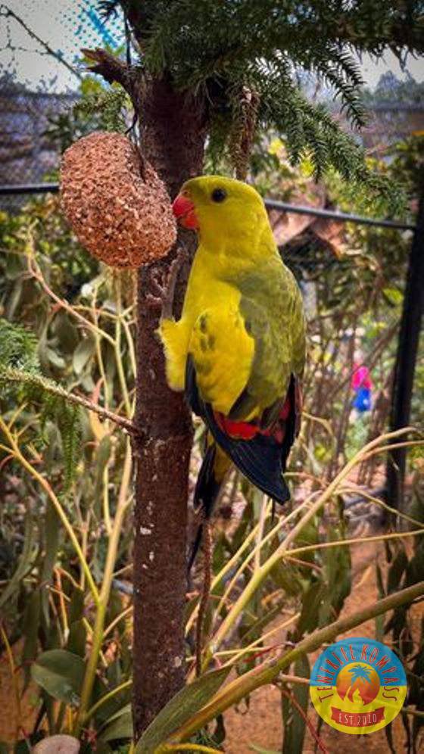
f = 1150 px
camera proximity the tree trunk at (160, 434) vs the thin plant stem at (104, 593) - the tree trunk
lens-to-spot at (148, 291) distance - 99.8 cm
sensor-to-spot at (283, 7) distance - 79.3 cm
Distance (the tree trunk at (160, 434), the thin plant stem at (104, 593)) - 29.5 cm
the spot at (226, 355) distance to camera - 93.4 cm
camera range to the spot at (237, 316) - 94.7 cm
